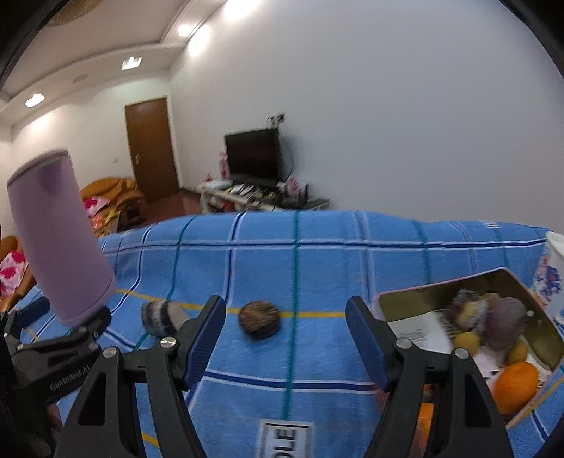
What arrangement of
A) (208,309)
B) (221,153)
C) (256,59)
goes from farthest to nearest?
1. (221,153)
2. (256,59)
3. (208,309)

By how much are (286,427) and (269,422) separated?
0.042 ft

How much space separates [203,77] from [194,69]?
404mm

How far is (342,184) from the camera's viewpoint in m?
1.396

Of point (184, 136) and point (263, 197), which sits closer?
point (263, 197)

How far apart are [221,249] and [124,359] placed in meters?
0.200

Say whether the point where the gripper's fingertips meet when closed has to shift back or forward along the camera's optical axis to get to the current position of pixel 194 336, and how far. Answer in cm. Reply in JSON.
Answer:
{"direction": "back", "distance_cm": 5.1}

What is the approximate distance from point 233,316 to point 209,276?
0.062 m

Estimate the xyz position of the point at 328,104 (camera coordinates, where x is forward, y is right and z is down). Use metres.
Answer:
(1.201, 0.292, -0.917)

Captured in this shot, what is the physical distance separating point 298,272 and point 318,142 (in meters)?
1.397

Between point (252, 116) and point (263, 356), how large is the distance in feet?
6.802

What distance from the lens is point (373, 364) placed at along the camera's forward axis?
0.238 feet

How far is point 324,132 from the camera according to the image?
4.362ft

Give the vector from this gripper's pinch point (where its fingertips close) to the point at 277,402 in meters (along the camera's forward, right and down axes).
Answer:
(0.000, -0.007, 0.082)

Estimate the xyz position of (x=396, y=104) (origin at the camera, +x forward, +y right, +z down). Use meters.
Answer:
(0.891, 0.617, -0.764)

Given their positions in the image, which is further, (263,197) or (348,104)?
(263,197)

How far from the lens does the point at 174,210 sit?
125.31 inches

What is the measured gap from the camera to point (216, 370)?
157 millimetres

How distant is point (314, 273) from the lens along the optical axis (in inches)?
9.08

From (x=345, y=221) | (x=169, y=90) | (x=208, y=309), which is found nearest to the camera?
(x=208, y=309)

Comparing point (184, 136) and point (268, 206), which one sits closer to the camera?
point (268, 206)

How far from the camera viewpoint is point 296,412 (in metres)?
0.120

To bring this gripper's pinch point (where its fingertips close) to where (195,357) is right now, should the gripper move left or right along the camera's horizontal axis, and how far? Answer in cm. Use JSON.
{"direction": "left", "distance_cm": 3.6}

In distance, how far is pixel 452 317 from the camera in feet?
0.514

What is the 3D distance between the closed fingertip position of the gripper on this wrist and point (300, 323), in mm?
85

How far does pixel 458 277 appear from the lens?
0.651 feet

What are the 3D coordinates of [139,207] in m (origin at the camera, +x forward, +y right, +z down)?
(2.673, -2.170, -0.526)
